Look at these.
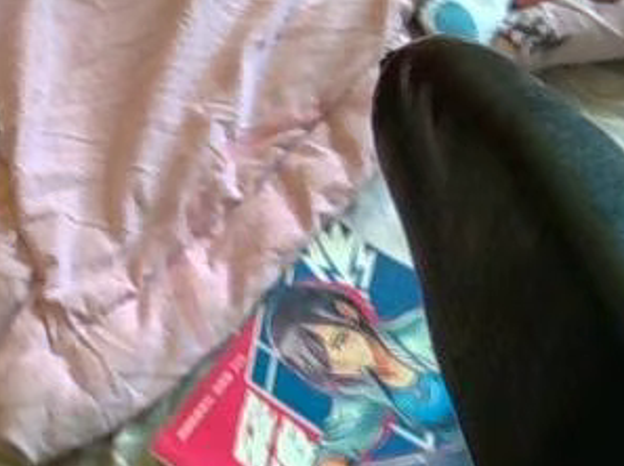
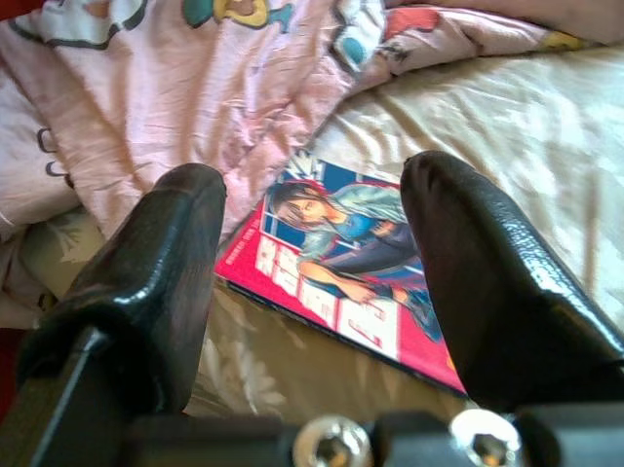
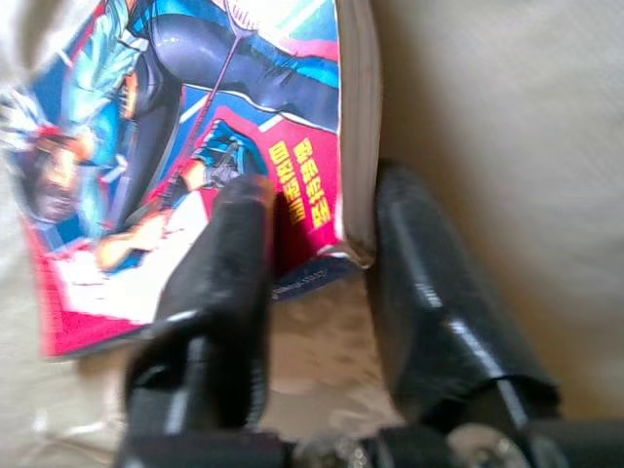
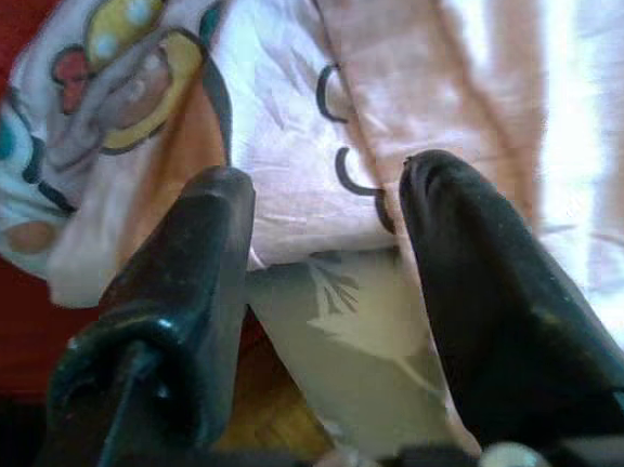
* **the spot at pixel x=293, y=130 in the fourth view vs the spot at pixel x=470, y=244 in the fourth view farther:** the spot at pixel x=293, y=130 in the fourth view
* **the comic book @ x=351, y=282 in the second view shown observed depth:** 12 inches
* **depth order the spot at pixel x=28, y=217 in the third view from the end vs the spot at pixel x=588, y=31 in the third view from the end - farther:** the spot at pixel x=588, y=31 in the third view from the end
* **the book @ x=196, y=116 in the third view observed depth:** 5 inches
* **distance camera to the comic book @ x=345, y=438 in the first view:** 15 inches
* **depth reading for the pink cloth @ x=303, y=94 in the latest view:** 7 inches
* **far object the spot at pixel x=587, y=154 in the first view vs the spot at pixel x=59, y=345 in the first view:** the spot at pixel x=59, y=345 in the first view
